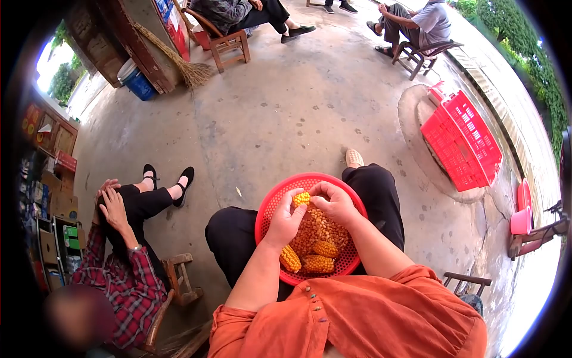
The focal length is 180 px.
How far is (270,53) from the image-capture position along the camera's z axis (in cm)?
133.7

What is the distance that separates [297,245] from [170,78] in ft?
5.137

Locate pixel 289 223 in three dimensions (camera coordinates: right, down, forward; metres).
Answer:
(-0.015, 0.109, 0.398)

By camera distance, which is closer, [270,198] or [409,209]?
[270,198]

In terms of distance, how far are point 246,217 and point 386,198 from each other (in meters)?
0.373

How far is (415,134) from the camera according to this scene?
43.57 inches

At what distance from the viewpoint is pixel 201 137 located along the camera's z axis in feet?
3.433

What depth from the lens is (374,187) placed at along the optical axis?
1.516ft

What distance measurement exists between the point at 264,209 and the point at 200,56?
182.6cm

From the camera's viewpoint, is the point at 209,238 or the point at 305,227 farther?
the point at 305,227

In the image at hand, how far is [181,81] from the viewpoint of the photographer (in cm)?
118.1

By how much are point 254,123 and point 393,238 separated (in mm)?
962

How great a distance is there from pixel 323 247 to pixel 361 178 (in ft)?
0.758

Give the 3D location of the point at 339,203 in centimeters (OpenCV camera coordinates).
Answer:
(9.9, 6.7, 40.7)

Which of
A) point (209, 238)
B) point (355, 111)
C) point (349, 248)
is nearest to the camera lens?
point (209, 238)

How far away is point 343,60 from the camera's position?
134.9cm

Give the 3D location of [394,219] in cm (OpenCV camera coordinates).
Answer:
(25.9, 11.9, 42.5)

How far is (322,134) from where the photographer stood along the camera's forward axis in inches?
41.60

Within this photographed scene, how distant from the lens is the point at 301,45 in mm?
1395

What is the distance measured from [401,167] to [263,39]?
1.682 m

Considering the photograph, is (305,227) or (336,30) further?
(336,30)

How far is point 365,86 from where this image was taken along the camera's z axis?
4.022 feet

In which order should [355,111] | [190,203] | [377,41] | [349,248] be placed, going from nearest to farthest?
[349,248]
[190,203]
[355,111]
[377,41]
